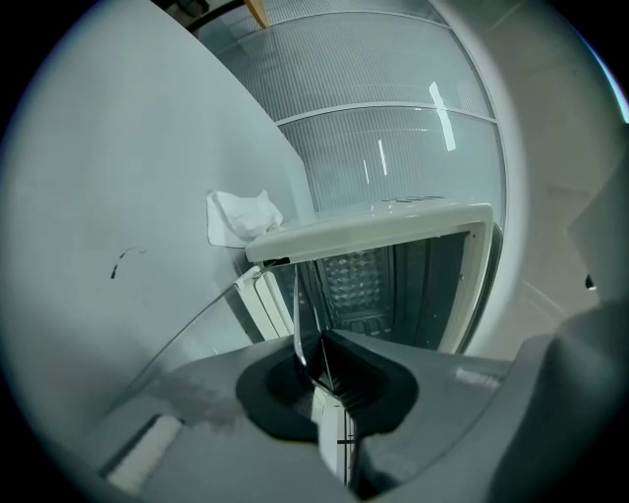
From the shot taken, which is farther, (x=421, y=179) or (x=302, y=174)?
(x=421, y=179)

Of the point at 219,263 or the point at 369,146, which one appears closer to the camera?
the point at 219,263

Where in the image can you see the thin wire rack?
(296, 320)

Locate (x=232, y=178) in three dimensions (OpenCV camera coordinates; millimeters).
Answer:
(-102, -93, 151)

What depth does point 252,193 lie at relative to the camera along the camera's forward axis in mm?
195

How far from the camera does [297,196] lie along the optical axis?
18.77 inches

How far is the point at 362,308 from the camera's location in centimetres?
44.1

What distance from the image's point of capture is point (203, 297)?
0.097 meters

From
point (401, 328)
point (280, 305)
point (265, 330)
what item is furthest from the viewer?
point (401, 328)

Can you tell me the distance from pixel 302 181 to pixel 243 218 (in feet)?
1.894

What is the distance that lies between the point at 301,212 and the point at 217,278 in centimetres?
41.9

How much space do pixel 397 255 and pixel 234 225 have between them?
31.8 cm

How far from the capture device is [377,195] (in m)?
0.818

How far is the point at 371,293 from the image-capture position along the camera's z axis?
0.413 m

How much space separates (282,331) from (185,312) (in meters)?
0.100

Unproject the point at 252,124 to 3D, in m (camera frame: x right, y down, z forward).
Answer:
(-0.120, -0.243, 0.207)

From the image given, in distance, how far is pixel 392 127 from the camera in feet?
2.162

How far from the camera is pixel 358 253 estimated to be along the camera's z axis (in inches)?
14.56
